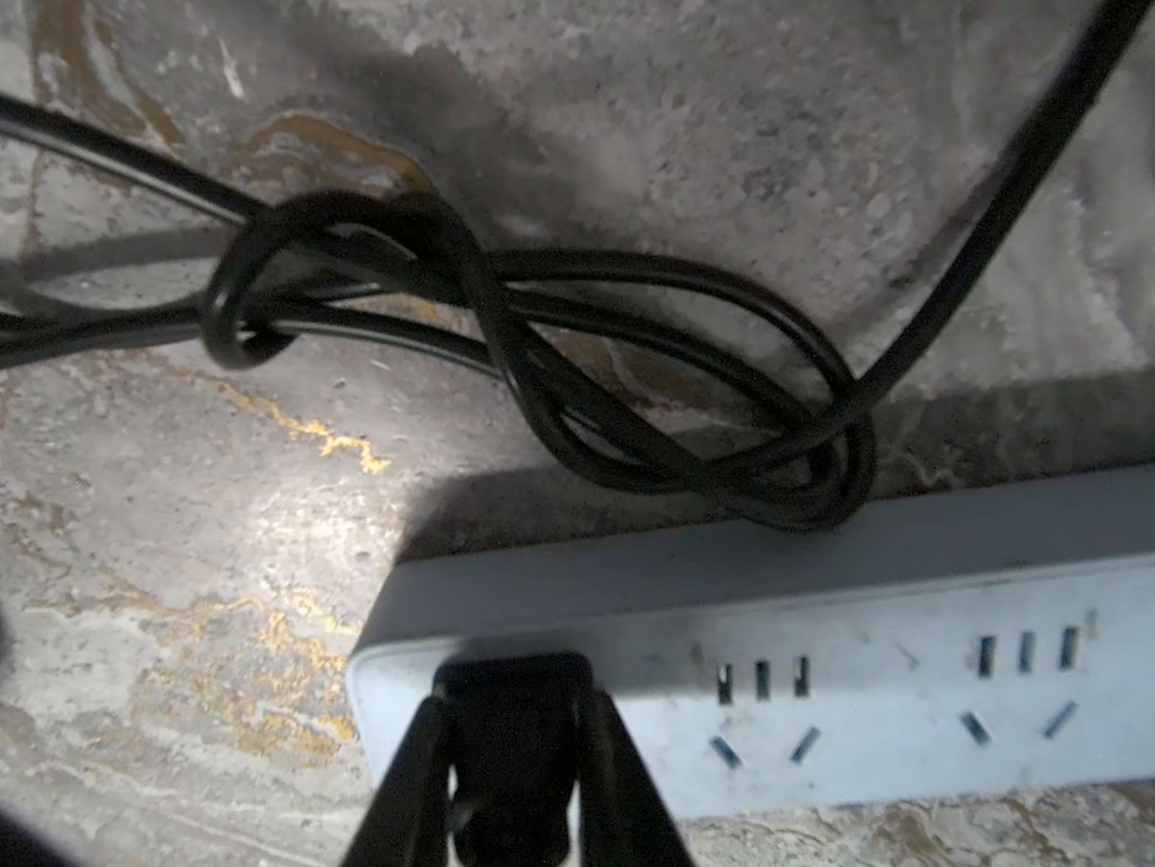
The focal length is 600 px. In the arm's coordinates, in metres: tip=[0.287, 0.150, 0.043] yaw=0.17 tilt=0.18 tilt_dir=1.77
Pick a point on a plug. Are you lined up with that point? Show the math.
Plug: pixel (513, 735)
Where the gripper would land: (525, 730)
Offset right in the image ≈ -0.002 m
Offset up in the image ≈ 0.007 m
Image right, in the arm's axes = (cos(yaw), sin(yaw)) = (cos(0.17), sin(0.17)) = (0.986, 0.169)
Image up, in the arm's axes = (-sin(yaw), cos(yaw)) = (-0.169, 0.986)
Move = offset right × image right + offset up × image up = -0.002 × (0.986, 0.169) + 0.007 × (-0.169, 0.986) = (-0.003, 0.007) m
Goal = tip + move = (0.287, 0.150) + (-0.003, 0.007) = (0.284, 0.157) m
Distance to move = √((-0.003)² + 0.007²) = 0.008 m
Lined up (within 0.02 m)? 0.008 < 0.02, so yes
